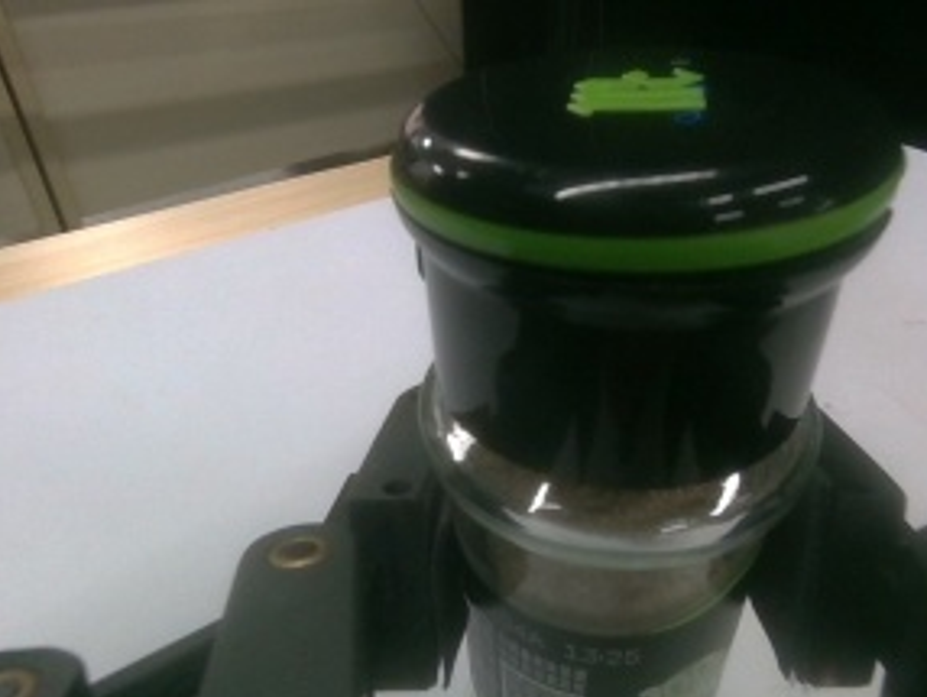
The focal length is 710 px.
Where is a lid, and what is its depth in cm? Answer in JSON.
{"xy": [601, 160], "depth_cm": 4.8}
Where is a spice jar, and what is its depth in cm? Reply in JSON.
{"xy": [646, 189], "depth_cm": 4.6}
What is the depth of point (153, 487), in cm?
20.4
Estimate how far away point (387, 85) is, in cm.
151.9
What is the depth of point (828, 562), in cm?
7.2
